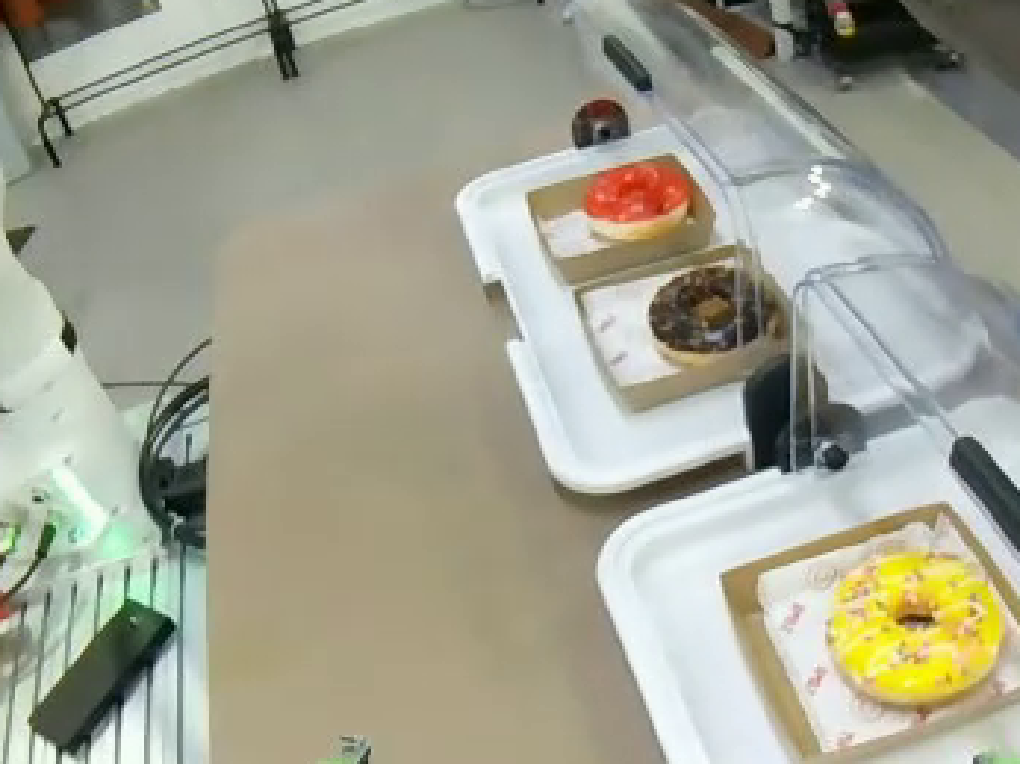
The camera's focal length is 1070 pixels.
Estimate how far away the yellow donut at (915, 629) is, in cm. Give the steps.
Real size ≈ 9.3 cm
Edge pixels: (829, 629), (1003, 629)
Apparent size = 1003 − 829 = 174 px
Depth = focal length × real size / apparent size = 1070 × 9.3 / 174 = 57.2 cm
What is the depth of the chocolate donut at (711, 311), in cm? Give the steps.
Real size ≈ 8.9 cm
Edge pixels: (653, 338), (762, 287)
Apparent size = √((762 − 653)² + (338 − 287)²) = 120 px
Depth = focal length × real size / apparent size = 1070 × 8.9 / 120 = 79.4 cm
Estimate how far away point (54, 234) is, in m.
3.169
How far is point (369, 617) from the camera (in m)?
0.658
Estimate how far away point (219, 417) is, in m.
0.835
